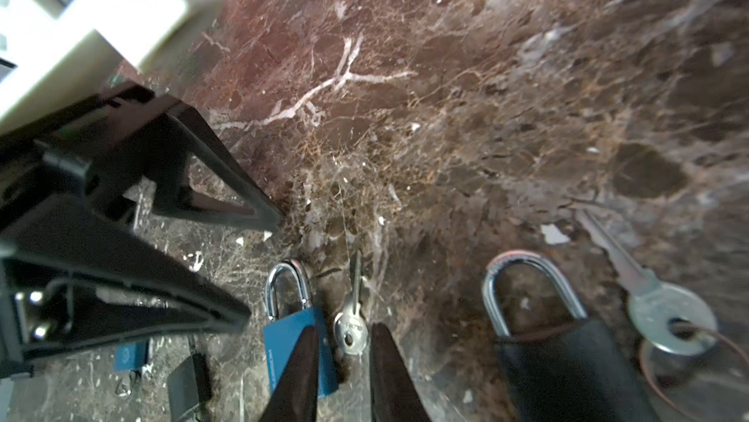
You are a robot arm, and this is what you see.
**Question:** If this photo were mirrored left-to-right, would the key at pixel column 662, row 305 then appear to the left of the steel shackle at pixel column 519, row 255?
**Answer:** Yes

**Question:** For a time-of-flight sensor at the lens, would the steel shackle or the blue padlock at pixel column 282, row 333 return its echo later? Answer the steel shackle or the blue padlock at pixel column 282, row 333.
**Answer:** The blue padlock

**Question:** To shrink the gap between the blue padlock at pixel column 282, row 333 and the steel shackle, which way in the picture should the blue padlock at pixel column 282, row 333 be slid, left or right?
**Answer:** Right

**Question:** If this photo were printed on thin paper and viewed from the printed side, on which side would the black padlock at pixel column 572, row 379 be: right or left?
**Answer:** Right

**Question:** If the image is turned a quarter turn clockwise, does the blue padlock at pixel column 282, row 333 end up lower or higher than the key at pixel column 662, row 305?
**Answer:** Higher

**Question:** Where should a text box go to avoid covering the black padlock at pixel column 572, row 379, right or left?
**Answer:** Left

